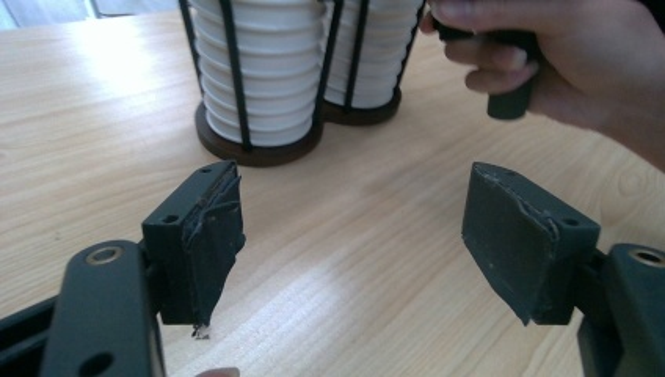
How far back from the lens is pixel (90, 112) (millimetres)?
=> 276 millimetres
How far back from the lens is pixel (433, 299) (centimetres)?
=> 21.0 centimetres
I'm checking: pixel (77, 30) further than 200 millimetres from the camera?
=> yes
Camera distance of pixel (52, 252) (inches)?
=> 7.6 inches
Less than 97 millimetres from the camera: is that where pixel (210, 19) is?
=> no
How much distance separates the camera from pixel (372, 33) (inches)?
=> 10.3 inches
